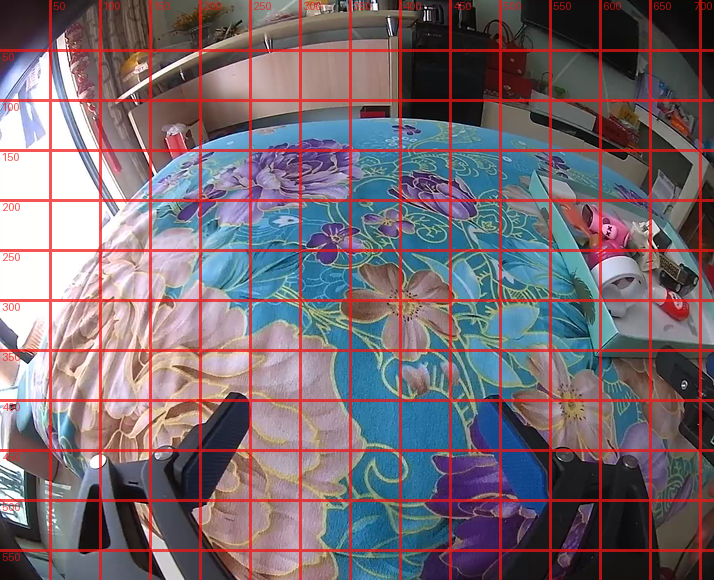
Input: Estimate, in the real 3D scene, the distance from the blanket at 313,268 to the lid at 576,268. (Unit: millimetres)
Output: 214
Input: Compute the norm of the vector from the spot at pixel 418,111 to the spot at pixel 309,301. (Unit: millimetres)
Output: 1280
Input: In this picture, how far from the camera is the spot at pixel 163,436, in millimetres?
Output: 131
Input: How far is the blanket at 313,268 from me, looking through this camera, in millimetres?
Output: 196
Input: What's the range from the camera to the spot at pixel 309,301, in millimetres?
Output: 179
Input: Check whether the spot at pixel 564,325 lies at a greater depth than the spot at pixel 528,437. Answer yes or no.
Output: yes
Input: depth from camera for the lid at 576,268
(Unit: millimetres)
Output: 174
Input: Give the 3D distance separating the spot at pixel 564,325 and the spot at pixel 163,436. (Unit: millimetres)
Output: 286
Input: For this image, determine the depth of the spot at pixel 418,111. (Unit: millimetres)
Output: 1000
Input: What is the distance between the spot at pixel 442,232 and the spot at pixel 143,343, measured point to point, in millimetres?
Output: 267
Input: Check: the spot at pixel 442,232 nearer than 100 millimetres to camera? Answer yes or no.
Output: no
